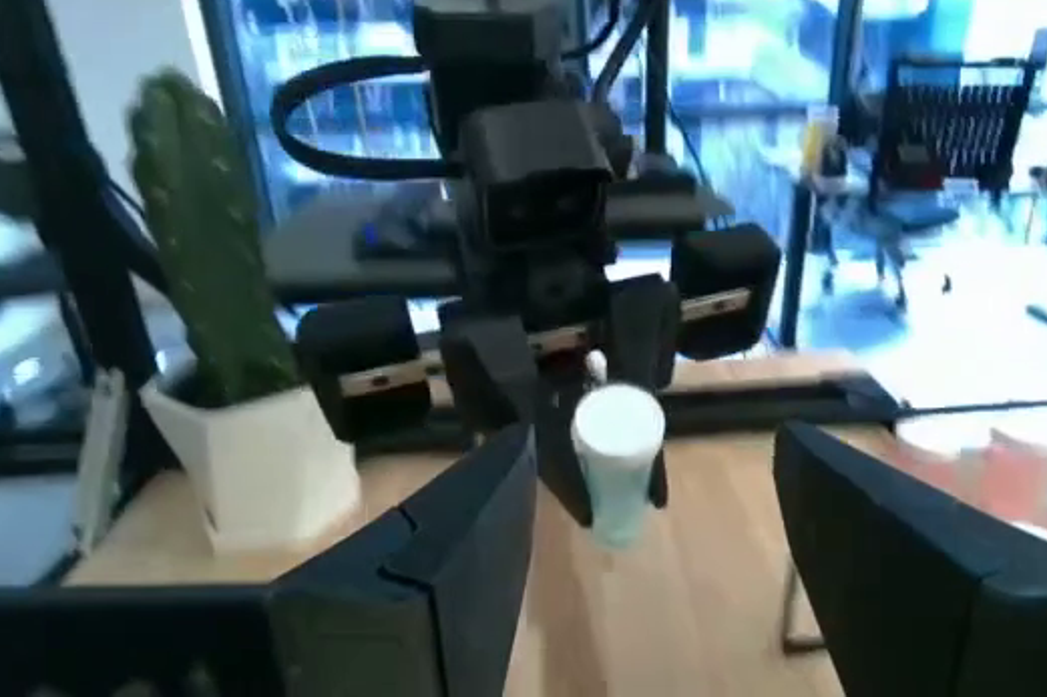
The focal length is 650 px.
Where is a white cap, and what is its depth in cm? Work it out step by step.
Pixel: (619, 422)
Opposite edges: (576, 415), (664, 433)
Apparent span = √((664 − 576)² + (433 − 415)²) = 90 px
Real span ≈ 2.6 cm
Depth = focal length × real span / apparent span = 650 × 2.6 / 90 = 18.8 cm
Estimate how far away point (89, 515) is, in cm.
53.3
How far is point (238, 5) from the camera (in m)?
2.999
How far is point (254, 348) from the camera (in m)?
0.477
